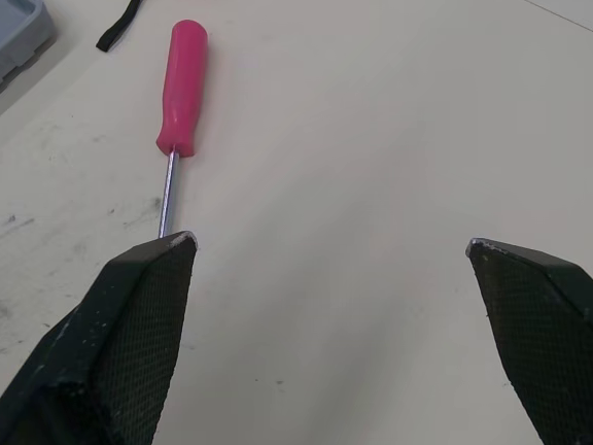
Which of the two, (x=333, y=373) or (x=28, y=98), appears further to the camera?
(x=28, y=98)

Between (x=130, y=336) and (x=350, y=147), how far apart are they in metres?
0.176

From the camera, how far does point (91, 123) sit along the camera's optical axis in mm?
233

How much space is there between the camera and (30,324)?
197 mm

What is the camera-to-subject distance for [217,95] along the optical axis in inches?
9.23

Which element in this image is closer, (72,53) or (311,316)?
(311,316)

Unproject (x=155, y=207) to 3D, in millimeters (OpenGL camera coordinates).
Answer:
(-74, 8, -215)

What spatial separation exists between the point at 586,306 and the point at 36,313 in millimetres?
223

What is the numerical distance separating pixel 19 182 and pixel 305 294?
170 millimetres

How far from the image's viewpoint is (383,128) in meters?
0.223

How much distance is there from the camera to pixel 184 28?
9.14 inches

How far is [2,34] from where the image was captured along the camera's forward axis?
0.816 ft

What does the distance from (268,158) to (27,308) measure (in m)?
0.142

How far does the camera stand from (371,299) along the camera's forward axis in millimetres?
185

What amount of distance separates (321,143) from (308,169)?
0.017 m

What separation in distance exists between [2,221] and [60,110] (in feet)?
0.232

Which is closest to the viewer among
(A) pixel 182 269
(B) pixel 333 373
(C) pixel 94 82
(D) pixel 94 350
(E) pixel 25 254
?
(D) pixel 94 350

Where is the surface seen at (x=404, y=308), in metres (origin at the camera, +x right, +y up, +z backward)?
(0.048, -0.039, -0.179)

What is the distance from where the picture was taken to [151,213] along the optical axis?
213 millimetres

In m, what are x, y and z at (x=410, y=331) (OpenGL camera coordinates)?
(0.049, -0.047, -0.173)

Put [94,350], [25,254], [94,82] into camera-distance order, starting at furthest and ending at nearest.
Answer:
[94,82] > [25,254] > [94,350]

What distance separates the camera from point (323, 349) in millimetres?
178

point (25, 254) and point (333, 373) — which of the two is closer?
point (333, 373)
